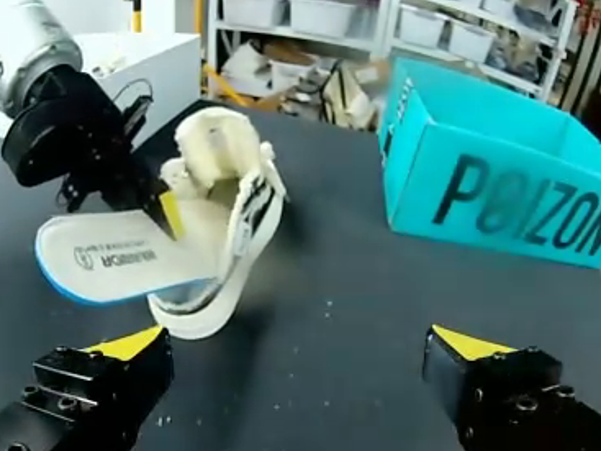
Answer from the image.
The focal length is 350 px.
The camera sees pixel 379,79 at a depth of 195.3 cm.
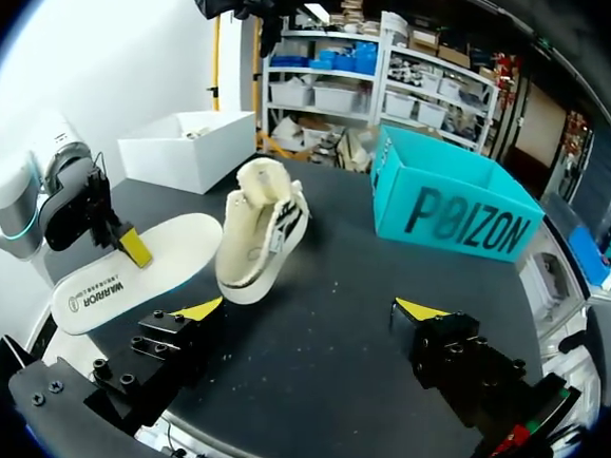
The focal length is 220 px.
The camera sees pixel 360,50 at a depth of 155.6 cm.
